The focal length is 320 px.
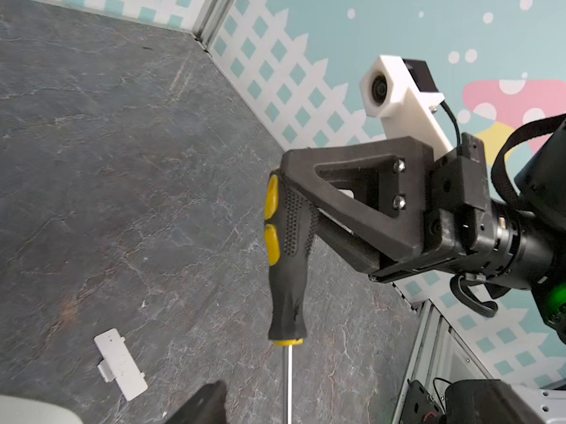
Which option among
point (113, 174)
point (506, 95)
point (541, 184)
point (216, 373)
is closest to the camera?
point (541, 184)

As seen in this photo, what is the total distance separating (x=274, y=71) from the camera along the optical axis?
70.0 centimetres

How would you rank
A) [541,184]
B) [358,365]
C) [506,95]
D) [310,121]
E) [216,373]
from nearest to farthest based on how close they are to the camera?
[541,184] < [216,373] < [358,365] < [506,95] < [310,121]

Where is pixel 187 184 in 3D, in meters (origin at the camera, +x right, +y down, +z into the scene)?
(-0.118, -0.033, 0.456)

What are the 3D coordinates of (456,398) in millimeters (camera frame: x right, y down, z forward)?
(206, 209, 343)

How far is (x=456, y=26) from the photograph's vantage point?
48.7 centimetres

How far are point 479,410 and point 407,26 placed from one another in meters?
0.595

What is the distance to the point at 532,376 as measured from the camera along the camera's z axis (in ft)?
1.807

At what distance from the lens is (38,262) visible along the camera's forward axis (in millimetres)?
314

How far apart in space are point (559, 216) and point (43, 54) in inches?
21.97

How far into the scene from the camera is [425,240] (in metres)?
0.160

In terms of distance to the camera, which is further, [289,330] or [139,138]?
[139,138]

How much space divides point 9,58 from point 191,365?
0.372 m

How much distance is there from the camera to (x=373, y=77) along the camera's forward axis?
0.233 meters

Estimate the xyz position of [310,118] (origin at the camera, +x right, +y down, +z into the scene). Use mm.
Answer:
(63, -181, 674)

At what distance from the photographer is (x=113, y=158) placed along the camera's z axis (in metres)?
0.417

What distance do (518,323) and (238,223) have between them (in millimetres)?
554

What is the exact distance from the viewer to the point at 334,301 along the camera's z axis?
0.481 metres

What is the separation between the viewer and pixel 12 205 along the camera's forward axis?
0.332 meters

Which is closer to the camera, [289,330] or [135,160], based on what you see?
[289,330]

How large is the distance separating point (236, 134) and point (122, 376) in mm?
392

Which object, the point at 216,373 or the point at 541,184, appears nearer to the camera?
the point at 541,184

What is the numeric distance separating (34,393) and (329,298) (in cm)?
32.5
